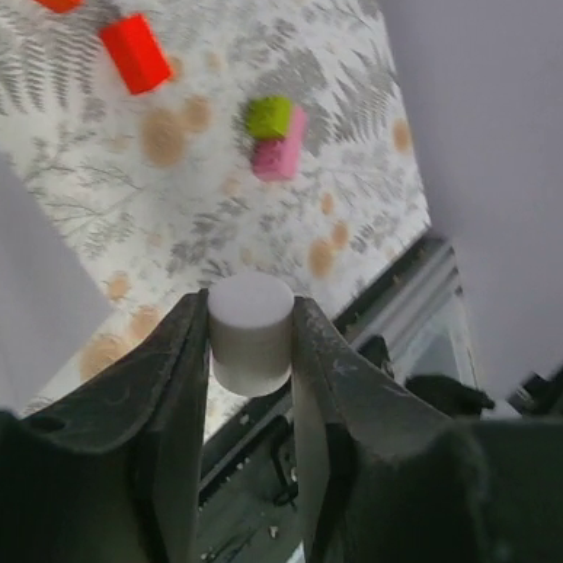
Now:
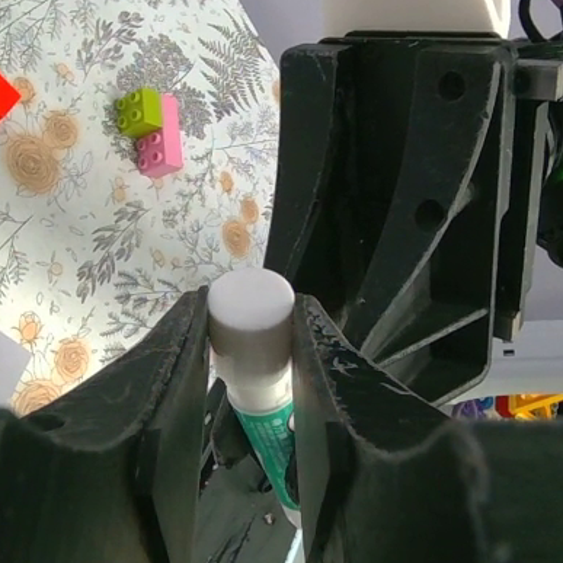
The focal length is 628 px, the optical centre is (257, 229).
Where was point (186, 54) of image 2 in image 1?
[325, 73]
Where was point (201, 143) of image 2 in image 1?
[314, 160]
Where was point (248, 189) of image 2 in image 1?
[343, 216]
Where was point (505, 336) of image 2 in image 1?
moved
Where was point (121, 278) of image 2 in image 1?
[208, 265]
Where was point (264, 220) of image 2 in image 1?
[349, 249]
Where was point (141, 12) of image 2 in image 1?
[296, 23]
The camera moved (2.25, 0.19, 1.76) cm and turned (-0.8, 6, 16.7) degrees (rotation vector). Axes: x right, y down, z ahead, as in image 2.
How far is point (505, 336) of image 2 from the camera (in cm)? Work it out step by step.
In image 1: it moved, so can't triangulate
Depth by eye ≈ 19.6 cm
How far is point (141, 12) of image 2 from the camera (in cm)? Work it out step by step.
In image 1: (296, 23)
Lens distortion: small
With the camera's turn undone = (296, 23) rotated by (0.8, -6, -16.7) degrees = (168, 20)
Shift in x = 168 - 141 = 27 px
Pixels from centre = 168 - 257 = -89 px
Depth = (focal length * move right - pixels from centre * move ahead) / shift = (628 * 2.25 - (-89) * 1.76) / 27 = (1413 - (-156.64)) / 27 = 1569.64 / 27 = 58.1 cm
